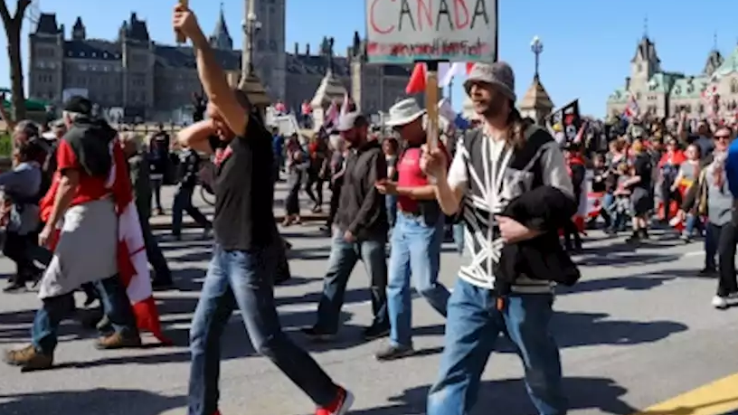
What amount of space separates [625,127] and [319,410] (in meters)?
34.5

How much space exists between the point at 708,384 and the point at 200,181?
9.77 metres

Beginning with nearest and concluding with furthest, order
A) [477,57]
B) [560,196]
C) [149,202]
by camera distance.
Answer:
[560,196] → [477,57] → [149,202]

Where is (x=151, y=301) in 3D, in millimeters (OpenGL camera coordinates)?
(-1691, -729, -6111)

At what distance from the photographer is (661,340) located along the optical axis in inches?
237

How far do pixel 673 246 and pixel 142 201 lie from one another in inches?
314

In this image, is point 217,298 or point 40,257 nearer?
point 217,298

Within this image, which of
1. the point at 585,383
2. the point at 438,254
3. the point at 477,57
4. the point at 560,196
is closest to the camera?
the point at 560,196

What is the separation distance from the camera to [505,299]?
11.2 ft

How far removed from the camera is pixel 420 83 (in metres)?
12.3

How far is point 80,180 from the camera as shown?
5565 mm

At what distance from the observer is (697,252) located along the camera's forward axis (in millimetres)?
11137

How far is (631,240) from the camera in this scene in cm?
1254

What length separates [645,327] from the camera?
645cm

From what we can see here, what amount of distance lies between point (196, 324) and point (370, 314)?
10.7ft

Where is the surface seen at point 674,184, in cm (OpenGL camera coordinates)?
(552, 41, -1369)

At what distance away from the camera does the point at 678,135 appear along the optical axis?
15.7m

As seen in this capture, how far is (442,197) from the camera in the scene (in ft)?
11.2

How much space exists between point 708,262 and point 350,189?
4911 mm

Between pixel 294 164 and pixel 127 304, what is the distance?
9463 mm

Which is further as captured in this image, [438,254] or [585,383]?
[438,254]

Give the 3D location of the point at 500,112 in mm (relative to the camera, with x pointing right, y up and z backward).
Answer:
(590, 425, -3405)

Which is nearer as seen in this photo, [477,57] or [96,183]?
[477,57]
